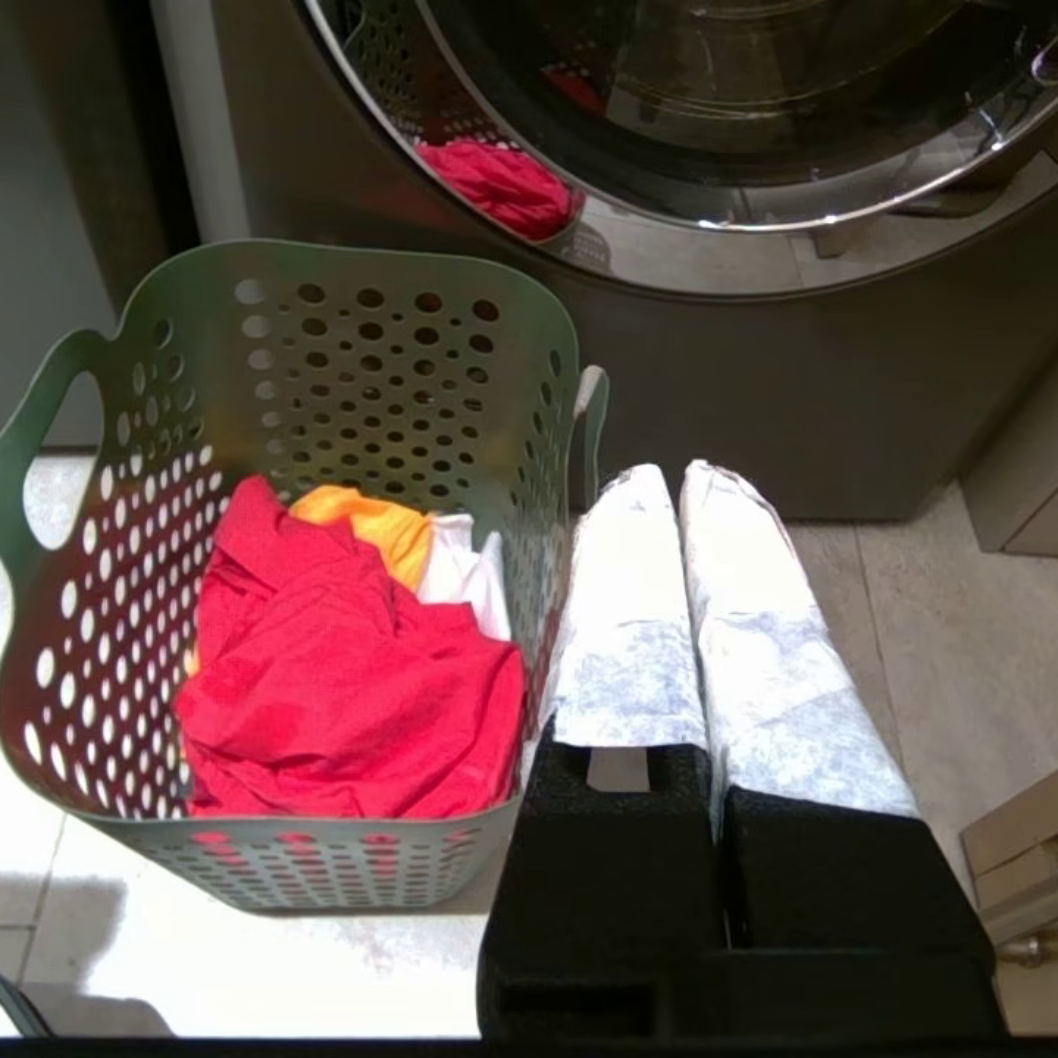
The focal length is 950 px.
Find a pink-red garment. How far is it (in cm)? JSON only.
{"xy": [348, 707], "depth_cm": 60.8}
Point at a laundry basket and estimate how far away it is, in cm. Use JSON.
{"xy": [309, 365], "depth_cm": 68.7}
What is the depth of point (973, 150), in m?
0.579
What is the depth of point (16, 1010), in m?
0.424
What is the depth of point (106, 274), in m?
0.685
